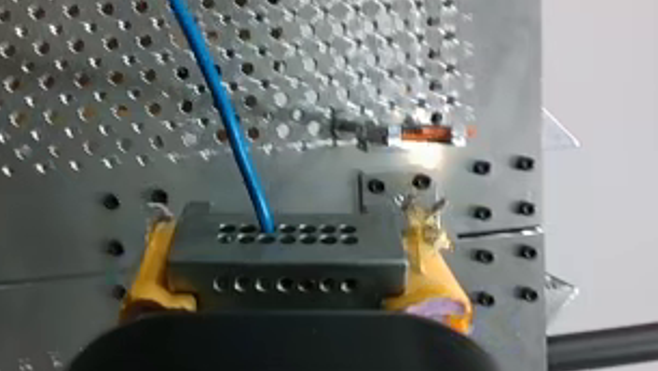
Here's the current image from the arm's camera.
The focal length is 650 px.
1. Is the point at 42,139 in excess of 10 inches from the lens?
yes
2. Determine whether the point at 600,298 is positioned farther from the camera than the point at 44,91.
yes
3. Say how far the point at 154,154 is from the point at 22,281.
4.6 inches
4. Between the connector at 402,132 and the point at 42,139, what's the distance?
9.1 inches
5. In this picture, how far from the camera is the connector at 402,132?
17.4 inches
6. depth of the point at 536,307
18.7 inches
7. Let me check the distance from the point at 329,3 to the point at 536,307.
10.2 inches
